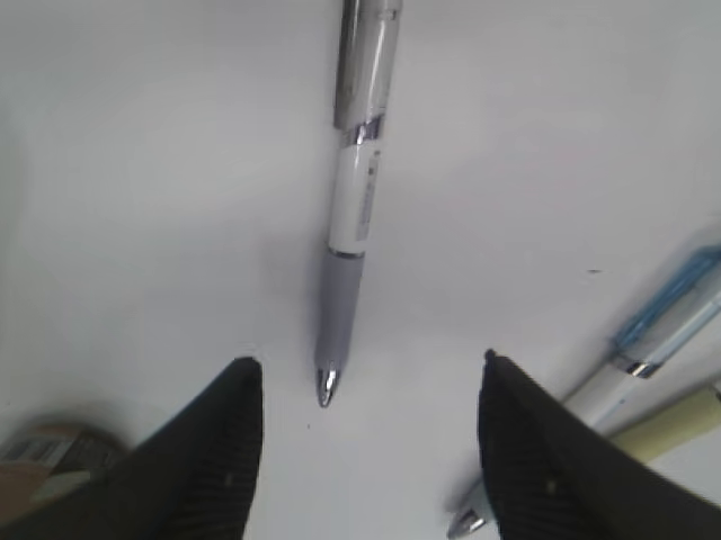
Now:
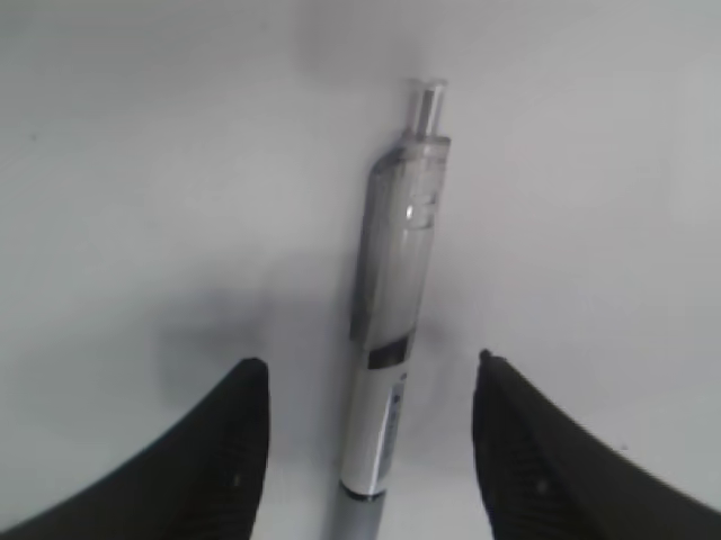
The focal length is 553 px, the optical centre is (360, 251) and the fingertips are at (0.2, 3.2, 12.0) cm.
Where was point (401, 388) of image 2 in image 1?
[375, 164]
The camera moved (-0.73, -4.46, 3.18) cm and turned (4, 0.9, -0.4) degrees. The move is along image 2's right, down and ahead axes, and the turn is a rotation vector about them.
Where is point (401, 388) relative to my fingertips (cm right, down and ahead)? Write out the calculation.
Match in image 1: (375, 164)
Lens distortion: small
Without the rotation = (375, 164) rotated by (-4, -0.9, 0.4) degrees = (367, 203)
Shift in y = 203 - 388 = -185 px
Pixels from centre = 203 - 251 = -48 px
Depth = (focal length * move down - pixels from centre * move ahead) / shift = (553 * (-4.46) - (-48) * 3.18) / (-185) = (-2466.38 - (-152.64)) / (-185) = -2313.74 / (-185) = 12.5 cm
Right of the camera = (x - centre x) * depth / focal length = (401 - 360) * 12.5 / 553 = 0.9 cm
Down from the camera = (y - centre y) * depth / focal length = (388 - 251) * 12.5 / 553 = 3.1 cm
From the fingertips = (right, down, depth) - fingertips = (0.9, 3.1, 12.5) - (0.2, 3.2, 12.0) = (0.7, -0.1, 0.5) cm
Between the fingers? yes
